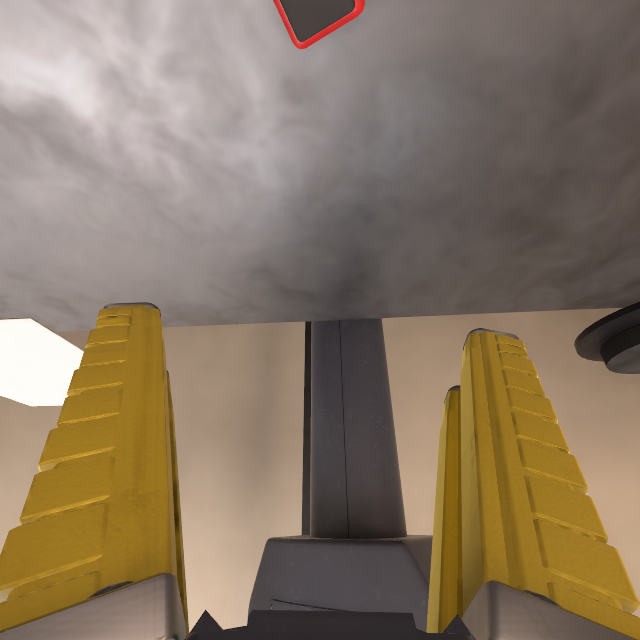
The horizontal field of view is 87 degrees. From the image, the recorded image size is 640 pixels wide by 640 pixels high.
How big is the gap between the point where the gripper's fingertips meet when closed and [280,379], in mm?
1130

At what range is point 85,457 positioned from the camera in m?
0.067

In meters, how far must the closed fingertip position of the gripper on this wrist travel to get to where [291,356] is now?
1.158

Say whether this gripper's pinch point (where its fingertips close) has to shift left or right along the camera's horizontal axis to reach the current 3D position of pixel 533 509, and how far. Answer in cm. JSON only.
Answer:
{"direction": "right", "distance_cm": 4.5}

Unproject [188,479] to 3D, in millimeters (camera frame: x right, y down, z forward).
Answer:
(-430, 521, 1095)

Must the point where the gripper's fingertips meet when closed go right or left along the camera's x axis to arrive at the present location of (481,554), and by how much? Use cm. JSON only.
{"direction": "right", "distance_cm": 3.1}

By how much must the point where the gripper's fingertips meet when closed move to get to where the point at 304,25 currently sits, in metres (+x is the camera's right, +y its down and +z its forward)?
(-0.006, -0.172, 0.031)

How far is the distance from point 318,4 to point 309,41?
0.020 metres

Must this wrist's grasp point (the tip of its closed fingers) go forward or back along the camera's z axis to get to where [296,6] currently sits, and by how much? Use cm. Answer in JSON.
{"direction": "forward", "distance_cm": 2.4}

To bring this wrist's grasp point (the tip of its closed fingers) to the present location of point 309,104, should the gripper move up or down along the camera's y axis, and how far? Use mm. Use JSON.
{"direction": "up", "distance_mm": 174}

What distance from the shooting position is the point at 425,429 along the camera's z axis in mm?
1120

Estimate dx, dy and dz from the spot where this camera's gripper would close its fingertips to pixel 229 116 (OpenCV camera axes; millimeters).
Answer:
(-65, -169, 105)

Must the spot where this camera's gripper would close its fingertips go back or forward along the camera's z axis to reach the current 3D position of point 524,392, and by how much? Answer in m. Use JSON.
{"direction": "back", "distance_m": 0.046}

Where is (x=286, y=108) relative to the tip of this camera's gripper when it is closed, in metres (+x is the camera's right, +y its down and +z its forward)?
(-0.022, -0.172, 0.100)

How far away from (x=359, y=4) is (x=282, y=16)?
1.61 inches

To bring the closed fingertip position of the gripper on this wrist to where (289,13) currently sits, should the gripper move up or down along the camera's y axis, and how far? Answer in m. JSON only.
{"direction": "up", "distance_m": 0.174}

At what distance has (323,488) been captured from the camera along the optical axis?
0.509 m

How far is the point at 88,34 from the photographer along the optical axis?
20.8cm

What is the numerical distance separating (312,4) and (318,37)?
1.8 centimetres

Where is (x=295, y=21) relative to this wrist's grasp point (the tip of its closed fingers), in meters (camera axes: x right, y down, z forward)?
(-0.010, -0.173, 0.029)
